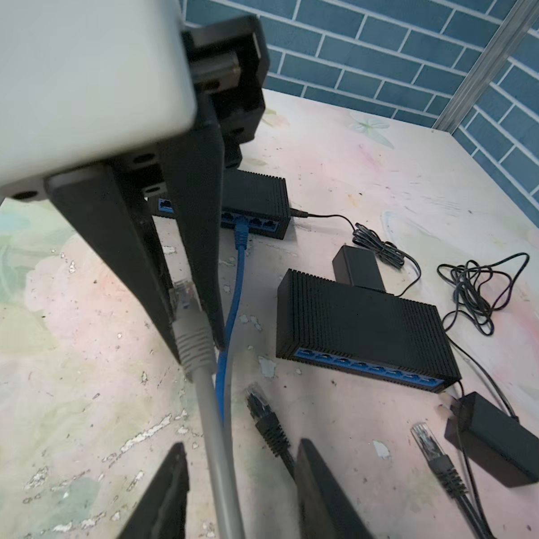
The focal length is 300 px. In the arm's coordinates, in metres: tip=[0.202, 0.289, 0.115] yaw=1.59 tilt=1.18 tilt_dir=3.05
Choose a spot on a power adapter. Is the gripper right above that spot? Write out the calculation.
Power adapter: at (503, 448)
Where the gripper would land: (233, 455)
Error right in the image ≈ 0.212 m
Error up in the image ≈ 0.029 m
Image right, in the arm's axes = (cos(yaw), sin(yaw)) = (cos(1.59), sin(1.59)) = (-0.019, 1.000)
Image up, in the arm's axes = (-sin(yaw), cos(yaw)) = (-1.000, -0.019)
Move = error right × image right + error up × image up = 0.212 × (-0.019, 1.000) + 0.029 × (-1.000, -0.019) = (-0.033, 0.211) m
Goal = tip + move = (0.202, 0.289) + (-0.033, 0.211) = (0.169, 0.500) m
Distance to move = √((-0.033)² + 0.211²) = 0.214 m
Lined up (within 0.02 m)? 0.214 ≥ 0.02, so no
